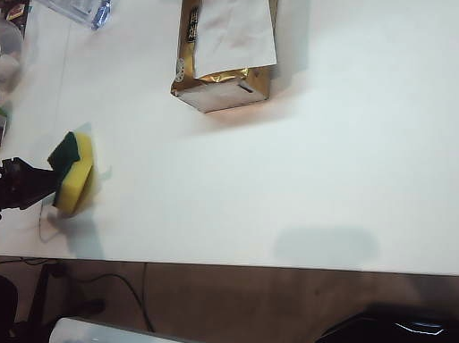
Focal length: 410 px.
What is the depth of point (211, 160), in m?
0.469
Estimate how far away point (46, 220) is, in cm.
65.8
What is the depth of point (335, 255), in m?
0.361
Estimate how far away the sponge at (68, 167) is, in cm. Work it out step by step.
Actual size: about 11.6 cm
Edge pixels: (54, 204), (82, 133)
Size in pixels = sqrt((82 - 54)^2 + (204 - 133)^2) = 76 px
Depth = focal length * actual size / size in pixels = 410 * 11.6 / 76 = 62.6 cm
